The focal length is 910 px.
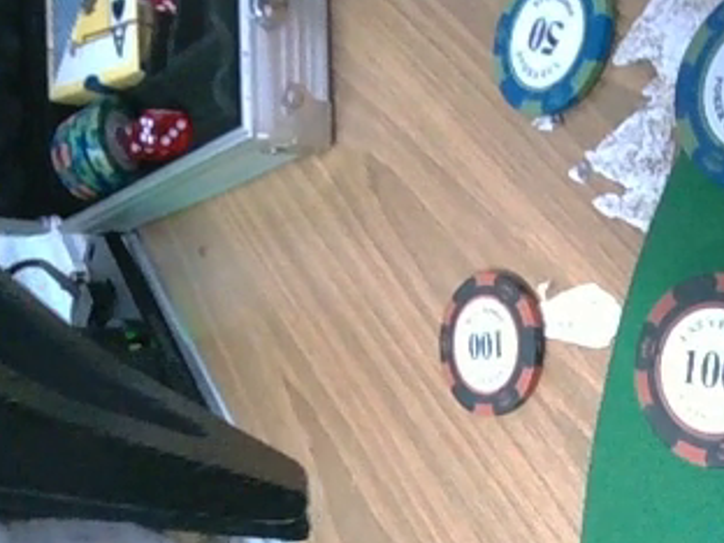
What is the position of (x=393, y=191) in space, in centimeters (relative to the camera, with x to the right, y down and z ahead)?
(1.0, -2.5, 29.3)

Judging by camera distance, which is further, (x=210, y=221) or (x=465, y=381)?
(x=210, y=221)

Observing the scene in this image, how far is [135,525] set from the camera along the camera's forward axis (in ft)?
0.325

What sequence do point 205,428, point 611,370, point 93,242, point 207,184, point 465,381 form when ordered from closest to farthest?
point 205,428 < point 611,370 < point 465,381 < point 207,184 < point 93,242

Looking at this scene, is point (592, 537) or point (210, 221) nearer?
point (592, 537)

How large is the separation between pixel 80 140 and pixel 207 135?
0.068 meters

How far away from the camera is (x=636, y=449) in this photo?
0.674ft

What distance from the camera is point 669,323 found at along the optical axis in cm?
18.8

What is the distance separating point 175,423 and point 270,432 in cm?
24.1

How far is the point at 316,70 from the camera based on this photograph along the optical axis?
32.1cm

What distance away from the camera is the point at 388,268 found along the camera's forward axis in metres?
0.294

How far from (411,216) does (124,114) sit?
0.622 feet

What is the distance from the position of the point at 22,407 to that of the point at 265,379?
0.264 m

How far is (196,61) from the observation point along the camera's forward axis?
15.00 inches

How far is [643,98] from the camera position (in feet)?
0.697

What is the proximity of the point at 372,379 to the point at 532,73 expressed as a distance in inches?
4.46

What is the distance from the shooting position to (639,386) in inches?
7.61

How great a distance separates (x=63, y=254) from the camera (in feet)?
1.664

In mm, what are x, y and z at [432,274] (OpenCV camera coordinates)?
(22, 1, 274)

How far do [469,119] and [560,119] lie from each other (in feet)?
0.120

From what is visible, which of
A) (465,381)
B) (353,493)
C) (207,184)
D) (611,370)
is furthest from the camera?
(207,184)

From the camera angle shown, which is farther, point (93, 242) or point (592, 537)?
point (93, 242)

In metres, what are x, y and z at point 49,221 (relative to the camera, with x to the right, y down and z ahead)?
(-0.154, -0.024, 0.473)
